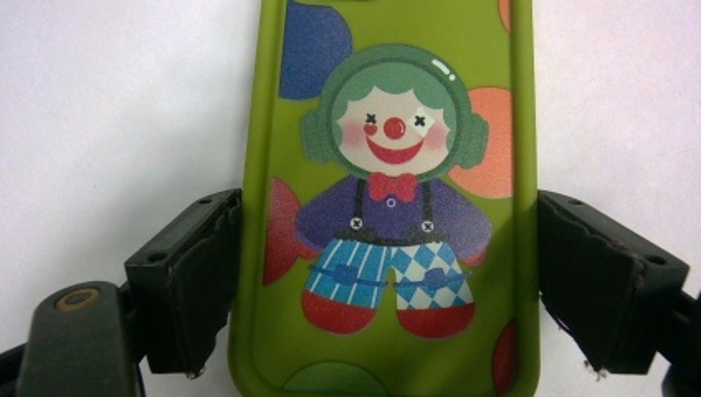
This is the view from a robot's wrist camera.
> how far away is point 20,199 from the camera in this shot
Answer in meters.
It's about 0.105 m away.
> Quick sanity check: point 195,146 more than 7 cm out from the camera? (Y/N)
Y
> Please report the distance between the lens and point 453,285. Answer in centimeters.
Maybe 8.1 cm.
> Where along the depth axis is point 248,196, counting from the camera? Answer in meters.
0.084 m.
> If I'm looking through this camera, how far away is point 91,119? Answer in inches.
It's roughly 4.3 in from the lens.
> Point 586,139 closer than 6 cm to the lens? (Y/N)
N
